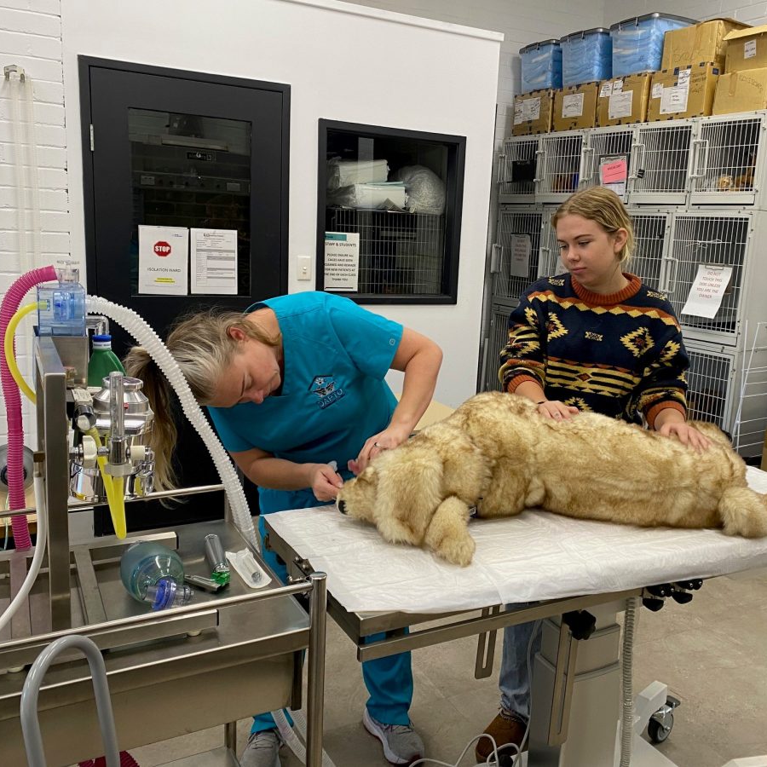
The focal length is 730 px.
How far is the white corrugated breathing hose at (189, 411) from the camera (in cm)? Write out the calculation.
Opposite edges: (88, 295), (257, 541)
True size: about 46.2 cm
Size in pixels = sqrt((257 - 88)^2 + (541 - 295)^2) = 298 px
Depth = focal length * true size / size in pixels = 730 * 46.2 / 298 = 113.2 cm
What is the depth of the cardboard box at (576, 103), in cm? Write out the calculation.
Opposite edges: (576, 85), (576, 130)
True size: about 26.6 cm
Size in pixels = 130 - 85 = 45 px
Depth = focal length * true size / size in pixels = 730 * 26.6 / 45 = 431.5 cm
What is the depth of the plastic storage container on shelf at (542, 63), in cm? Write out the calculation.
Opposite edges: (540, 41), (540, 90)
True size: about 31.4 cm
Size in pixels = 90 - 41 = 49 px
Depth = focal length * true size / size in pixels = 730 * 31.4 / 49 = 467.8 cm
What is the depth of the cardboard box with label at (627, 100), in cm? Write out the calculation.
Opposite edges: (597, 99), (648, 99)
True size: about 27.8 cm
Size in pixels = 648 - 597 = 51 px
Depth = focal length * true size / size in pixels = 730 * 27.8 / 51 = 397.9 cm
